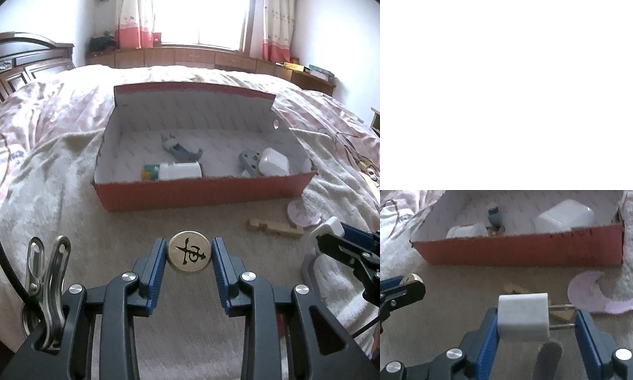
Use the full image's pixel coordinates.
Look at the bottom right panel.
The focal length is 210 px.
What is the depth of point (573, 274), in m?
0.20
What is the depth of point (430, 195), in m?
0.59
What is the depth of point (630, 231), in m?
0.22
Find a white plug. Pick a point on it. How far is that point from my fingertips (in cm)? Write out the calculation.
Where the fingertips would meet: pixel (537, 318), depth: about 12.9 cm
White plug: pixel (524, 317), depth: about 10.6 cm
Ahead = object depth - fingertip depth = 10.6 - 12.9 = -2.3 cm
Right of the fingertips: about -0.7 cm
Down from the fingertips: about -0.7 cm
Total distance = sqrt(ahead^2 + right^2 + down^2) = sqrt((-2.3)^2 + (-0.7)^2 + (-0.7)^2) = 2.5 cm
